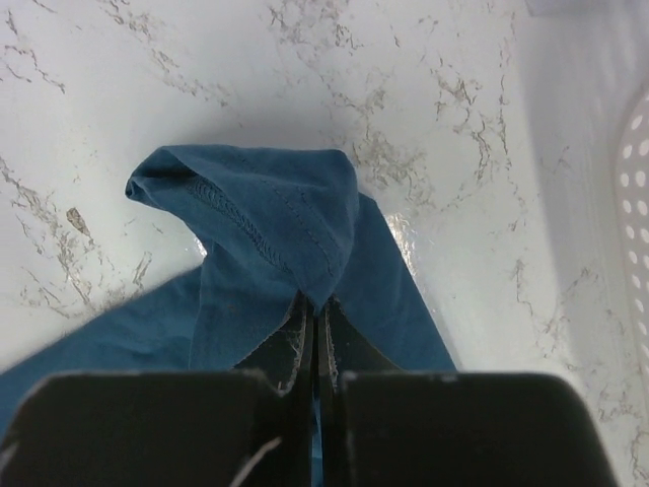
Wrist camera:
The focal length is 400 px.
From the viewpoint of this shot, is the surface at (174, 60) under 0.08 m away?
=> No.
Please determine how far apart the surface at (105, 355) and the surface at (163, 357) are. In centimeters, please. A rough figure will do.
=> Around 3 cm.
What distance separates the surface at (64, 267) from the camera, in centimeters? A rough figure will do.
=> Close to 20 cm.
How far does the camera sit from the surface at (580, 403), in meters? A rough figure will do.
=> Approximately 0.03 m.
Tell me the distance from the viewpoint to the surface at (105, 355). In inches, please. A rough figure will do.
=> I'd estimate 8 in.
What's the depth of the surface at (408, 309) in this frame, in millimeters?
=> The depth is 191 mm.
